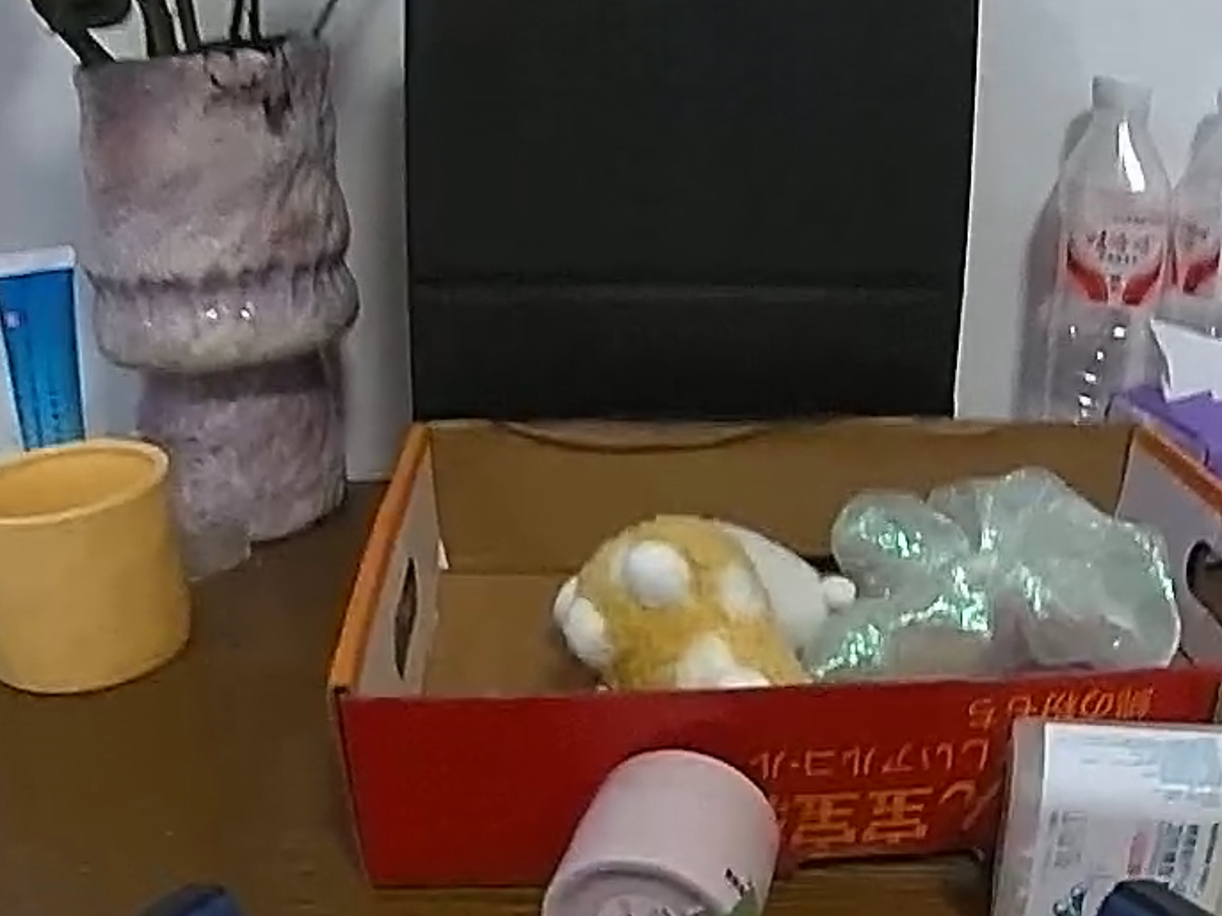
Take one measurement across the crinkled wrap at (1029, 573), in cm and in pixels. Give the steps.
Real size ≈ 11.5 cm
Opposite edges: (857, 583), (1169, 565)
Size in pixels = √((1169 − 857)² + (583 − 565)²) = 313 px
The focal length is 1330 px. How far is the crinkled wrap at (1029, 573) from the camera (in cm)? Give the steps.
Depth = focal length × real size ÷ size in pixels = 1330 × 11.5 ÷ 313 = 48.9 cm
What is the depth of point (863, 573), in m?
0.497
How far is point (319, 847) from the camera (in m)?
0.416
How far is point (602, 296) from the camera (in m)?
0.591
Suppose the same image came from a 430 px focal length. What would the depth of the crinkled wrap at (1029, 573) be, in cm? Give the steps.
Depth = focal length × real size ÷ size in pixels = 430 × 11.5 ÷ 313 = 15.8 cm
